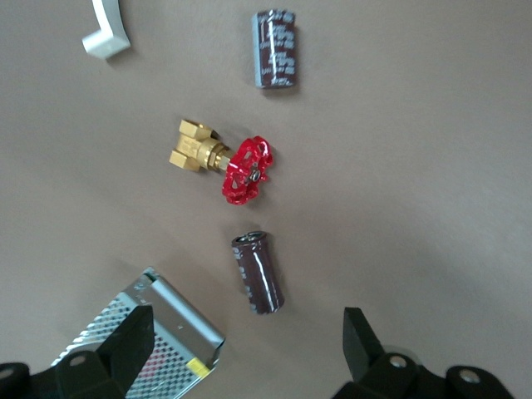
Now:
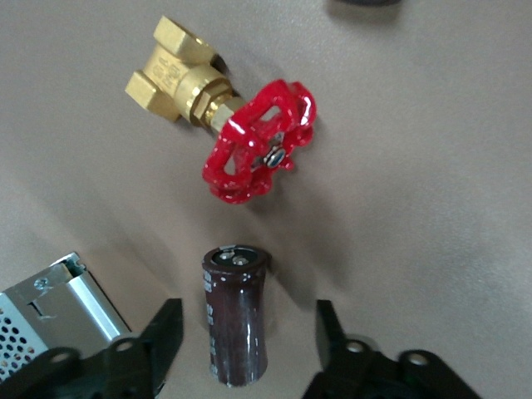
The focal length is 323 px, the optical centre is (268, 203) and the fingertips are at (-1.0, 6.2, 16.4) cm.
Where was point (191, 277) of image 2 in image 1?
[226, 260]
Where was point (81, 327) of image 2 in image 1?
[166, 308]
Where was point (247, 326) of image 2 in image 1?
[264, 274]
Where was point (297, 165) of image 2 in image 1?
[270, 177]
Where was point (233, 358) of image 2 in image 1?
[261, 295]
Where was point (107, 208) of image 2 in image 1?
[166, 232]
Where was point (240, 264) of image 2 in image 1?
[252, 239]
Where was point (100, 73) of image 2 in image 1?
[149, 155]
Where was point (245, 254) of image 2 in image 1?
[254, 235]
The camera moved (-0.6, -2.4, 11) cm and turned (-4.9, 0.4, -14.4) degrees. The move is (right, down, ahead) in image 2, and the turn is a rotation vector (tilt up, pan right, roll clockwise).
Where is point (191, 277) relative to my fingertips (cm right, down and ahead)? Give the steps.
Match in image 1: (226, 260)
Lens distortion: small
With the camera's turn undone = (226, 260) rotated by (4.9, -0.4, 14.4) degrees = (215, 220)
Disparity in y = 220 - 277 = -57 px
Pixels from centre = 220 - 203 = 17 px
Depth = (focal length · move down - pixels from centre · move ahead) / disparity = (323 · (-2.4) - 17 · 11) / (-57) = (-775.2 - 187) / (-57) = -962.2 / (-57) = 16.9 cm
Right of the camera = (x - centre x) · depth / focal length = (191 - 268) · 16.9 / 323 = -4.0 cm
Down from the camera = (y - centre y) · depth / focal length = (277 - 203) · 16.9 / 323 = 3.9 cm
From the fingertips = (right, down, depth) - fingertips = (-4.0, 3.9, 16.9) - (-1.0, 6.2, 16.4) = (-3.0, -2.3, 0.5) cm
Would closing now pinch that exact spot? no
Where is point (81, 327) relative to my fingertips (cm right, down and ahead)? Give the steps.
Match in image 1: (166, 308)
Lens distortion: small
With the camera's turn undone = (166, 308) rotated by (4.9, -0.4, 14.4) degrees = (147, 251)
Disparity in y = 251 - 327 = -76 px
Pixels from centre = 251 - 203 = 48 px
Depth = (focal length · move down - pixels from centre · move ahead) / disparity = (323 · (-2.4) - 48 · 11) / (-76) = (-775.2 - 528) / (-76) = -1303.2 / (-76) = 17.1 cm
Right of the camera = (x - centre x) · depth / focal length = (81 - 268) · 17.1 / 323 = -9.9 cm
Down from the camera = (y - centre y) · depth / focal length = (327 - 203) · 17.1 / 323 = 6.6 cm
From the fingertips = (right, down, depth) - fingertips = (-9.9, 6.6, 17.1) - (-1.0, 6.2, 16.4) = (-8.9, 0.4, 0.7) cm
Would closing now pinch that exact spot? no
